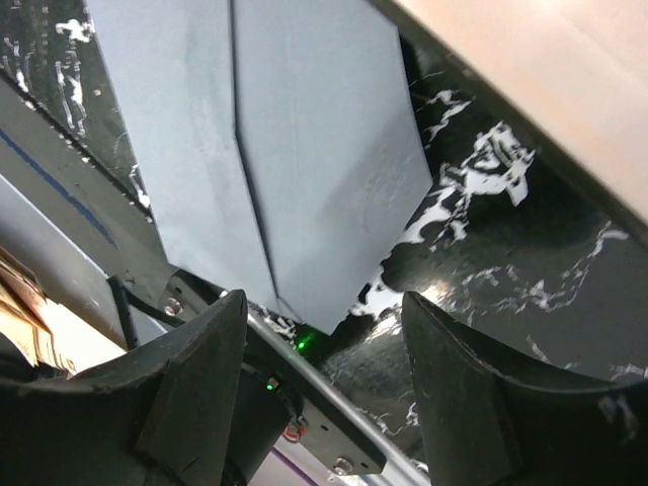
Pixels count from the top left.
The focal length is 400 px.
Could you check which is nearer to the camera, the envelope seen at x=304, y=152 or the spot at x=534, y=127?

the spot at x=534, y=127

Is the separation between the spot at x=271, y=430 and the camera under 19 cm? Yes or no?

no

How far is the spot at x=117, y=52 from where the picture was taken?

18.5 cm

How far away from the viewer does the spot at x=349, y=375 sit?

24.2 cm

